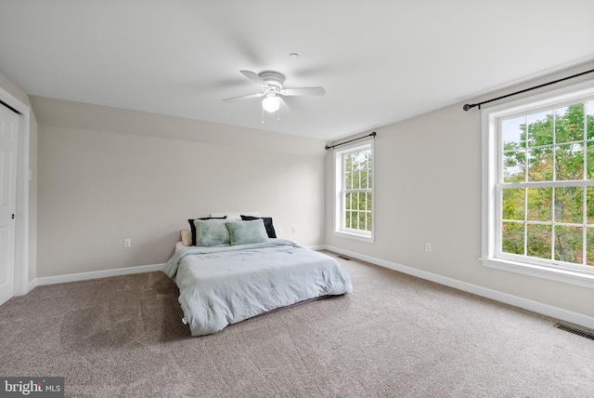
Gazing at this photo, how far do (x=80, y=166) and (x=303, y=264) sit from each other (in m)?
3.32

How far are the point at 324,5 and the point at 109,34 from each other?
1.60m

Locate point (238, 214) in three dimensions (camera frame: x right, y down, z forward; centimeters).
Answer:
(-105, 27, 462)

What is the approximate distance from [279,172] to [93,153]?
2908 millimetres

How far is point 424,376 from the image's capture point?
1.68m

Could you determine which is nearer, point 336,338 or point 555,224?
point 336,338

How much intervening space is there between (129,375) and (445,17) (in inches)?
123

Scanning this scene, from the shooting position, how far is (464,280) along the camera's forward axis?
10.5ft

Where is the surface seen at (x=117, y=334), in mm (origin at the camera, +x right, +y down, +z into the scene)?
(-1478, 1111, 2141)

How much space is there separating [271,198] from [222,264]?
2415 millimetres

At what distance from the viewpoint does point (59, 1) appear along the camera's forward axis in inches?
63.9

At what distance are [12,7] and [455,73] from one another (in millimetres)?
3476

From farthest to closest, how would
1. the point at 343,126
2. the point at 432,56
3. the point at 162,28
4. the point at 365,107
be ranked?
the point at 343,126 > the point at 365,107 > the point at 432,56 > the point at 162,28

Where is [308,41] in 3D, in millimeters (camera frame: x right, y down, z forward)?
(90, -1219, 2016)

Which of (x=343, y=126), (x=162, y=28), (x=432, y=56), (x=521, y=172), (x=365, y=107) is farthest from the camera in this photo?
(x=343, y=126)

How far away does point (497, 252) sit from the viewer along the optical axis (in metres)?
3.01

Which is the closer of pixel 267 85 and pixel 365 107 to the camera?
pixel 267 85

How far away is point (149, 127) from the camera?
12.5 ft

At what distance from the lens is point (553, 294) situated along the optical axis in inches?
98.7

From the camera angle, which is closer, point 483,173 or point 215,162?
point 483,173

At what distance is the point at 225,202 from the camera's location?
180 inches

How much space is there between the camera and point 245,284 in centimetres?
245

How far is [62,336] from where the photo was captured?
2096mm
